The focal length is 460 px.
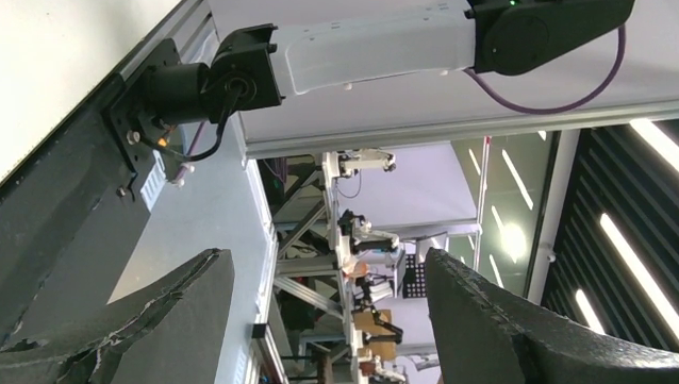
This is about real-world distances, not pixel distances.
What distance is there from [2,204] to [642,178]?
154.22 inches

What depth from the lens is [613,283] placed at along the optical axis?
12.455 ft

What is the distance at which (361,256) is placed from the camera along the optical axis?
3.031m

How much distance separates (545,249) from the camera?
15.385 ft

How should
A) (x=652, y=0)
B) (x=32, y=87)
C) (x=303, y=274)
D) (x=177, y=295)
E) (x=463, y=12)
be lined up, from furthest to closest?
(x=303, y=274)
(x=652, y=0)
(x=463, y=12)
(x=32, y=87)
(x=177, y=295)

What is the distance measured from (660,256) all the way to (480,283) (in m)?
3.789

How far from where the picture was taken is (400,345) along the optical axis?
12.041 feet

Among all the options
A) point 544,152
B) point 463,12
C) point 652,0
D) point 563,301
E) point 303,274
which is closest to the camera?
point 463,12

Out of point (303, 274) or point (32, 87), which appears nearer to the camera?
point (32, 87)

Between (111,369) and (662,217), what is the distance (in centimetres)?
374.4

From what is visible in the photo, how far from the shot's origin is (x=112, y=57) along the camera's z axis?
42.5 centimetres

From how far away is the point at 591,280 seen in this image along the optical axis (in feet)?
13.562

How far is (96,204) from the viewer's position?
1.235 ft

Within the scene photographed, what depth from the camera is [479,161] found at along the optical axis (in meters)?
3.648

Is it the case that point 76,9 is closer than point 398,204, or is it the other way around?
point 76,9

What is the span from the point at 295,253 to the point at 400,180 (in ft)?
3.019

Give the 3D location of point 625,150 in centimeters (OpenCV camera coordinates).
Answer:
(220.8, -31.9, 357.7)

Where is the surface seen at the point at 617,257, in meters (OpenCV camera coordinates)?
(2.268, 0.538, 3.755)

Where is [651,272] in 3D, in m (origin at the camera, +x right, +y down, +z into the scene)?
(2.217, 0.574, 3.265)

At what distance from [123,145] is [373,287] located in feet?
10.826

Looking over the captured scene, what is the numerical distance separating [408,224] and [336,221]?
808mm

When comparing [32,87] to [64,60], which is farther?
[64,60]

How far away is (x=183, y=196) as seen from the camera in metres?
0.563
